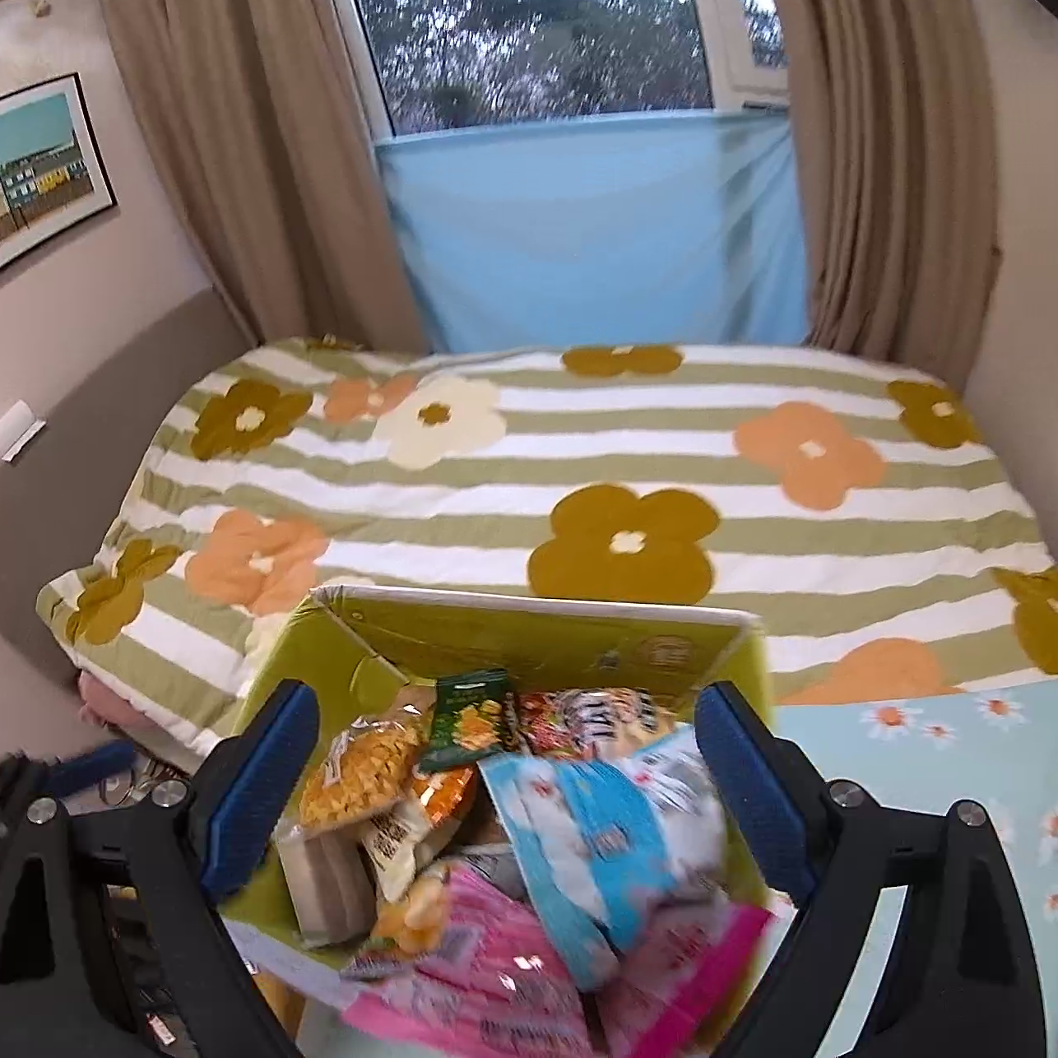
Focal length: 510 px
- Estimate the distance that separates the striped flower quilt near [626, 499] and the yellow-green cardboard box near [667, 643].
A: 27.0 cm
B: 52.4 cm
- B
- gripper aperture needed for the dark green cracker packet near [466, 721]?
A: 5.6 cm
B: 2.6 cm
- A
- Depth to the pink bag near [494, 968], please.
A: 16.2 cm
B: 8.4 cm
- A
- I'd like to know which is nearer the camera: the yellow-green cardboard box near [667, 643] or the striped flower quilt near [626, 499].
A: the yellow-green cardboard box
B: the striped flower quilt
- A
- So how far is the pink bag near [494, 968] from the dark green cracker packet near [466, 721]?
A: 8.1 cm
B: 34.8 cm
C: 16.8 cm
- C
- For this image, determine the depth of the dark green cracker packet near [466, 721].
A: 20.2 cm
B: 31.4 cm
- B
